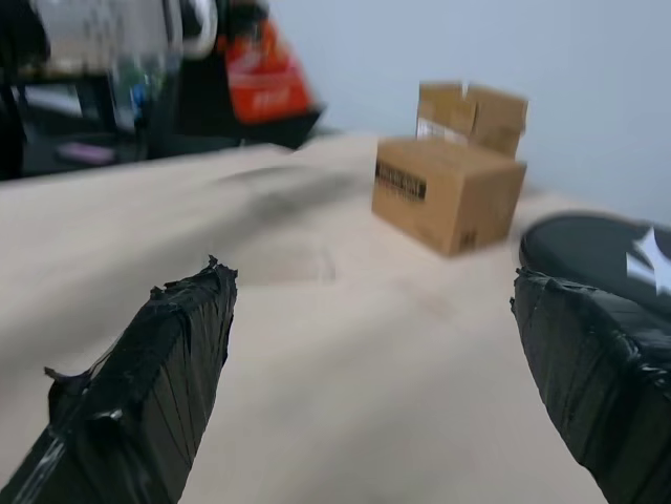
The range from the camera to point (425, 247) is 412 mm.
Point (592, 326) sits 69 mm from the camera.
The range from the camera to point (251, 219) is 451 mm.
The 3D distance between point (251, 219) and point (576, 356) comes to 404 mm.
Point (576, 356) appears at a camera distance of 73 mm.
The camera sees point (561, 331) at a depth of 78 mm.
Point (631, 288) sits 313 mm from the camera.
